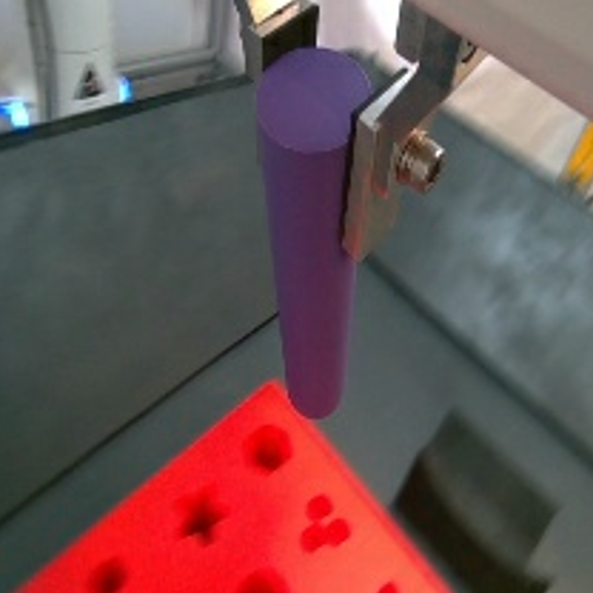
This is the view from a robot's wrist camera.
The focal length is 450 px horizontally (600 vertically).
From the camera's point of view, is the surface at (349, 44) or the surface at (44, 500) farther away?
the surface at (349, 44)
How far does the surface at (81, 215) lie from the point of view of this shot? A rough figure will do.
~40 centimeters
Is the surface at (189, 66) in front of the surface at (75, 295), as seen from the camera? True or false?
false
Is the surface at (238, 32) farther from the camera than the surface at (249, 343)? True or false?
true
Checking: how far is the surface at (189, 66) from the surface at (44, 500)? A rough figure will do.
~84 centimeters
